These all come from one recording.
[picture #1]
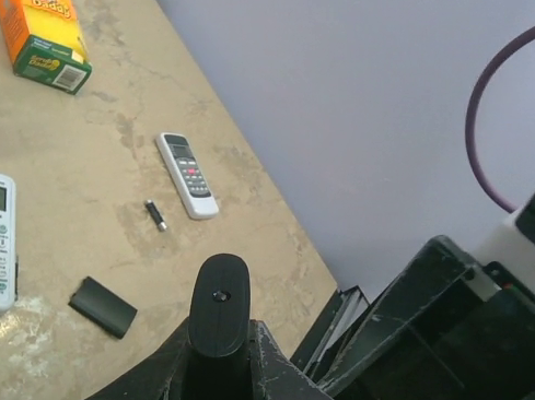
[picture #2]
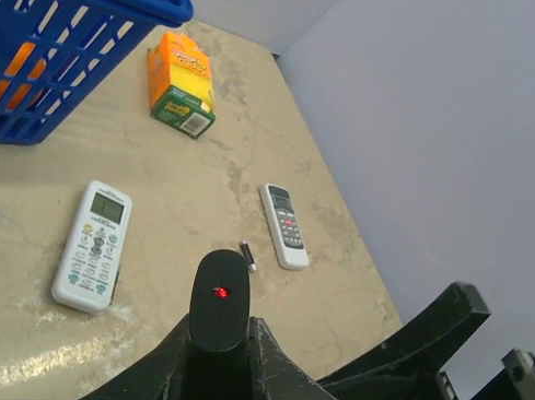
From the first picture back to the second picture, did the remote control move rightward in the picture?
yes
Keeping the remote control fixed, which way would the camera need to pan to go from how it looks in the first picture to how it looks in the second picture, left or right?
left
